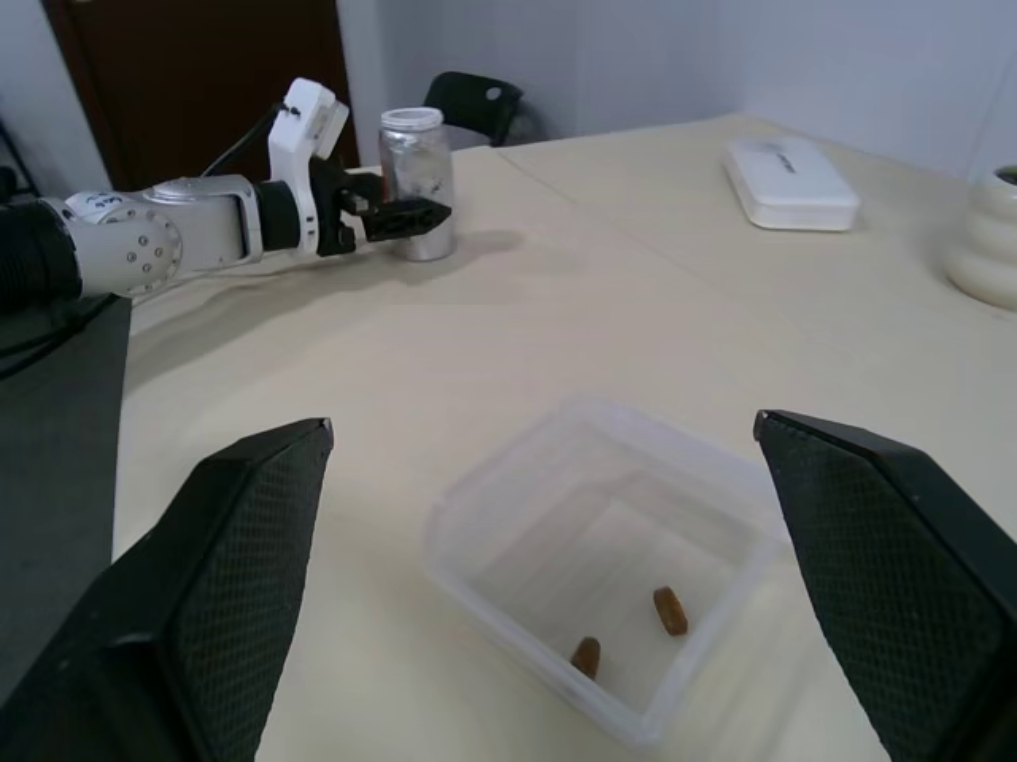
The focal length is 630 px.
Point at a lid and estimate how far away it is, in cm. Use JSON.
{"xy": [404, 119], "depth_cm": 44.5}
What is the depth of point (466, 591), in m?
0.244
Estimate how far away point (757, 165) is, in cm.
61.0
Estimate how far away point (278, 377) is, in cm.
37.7
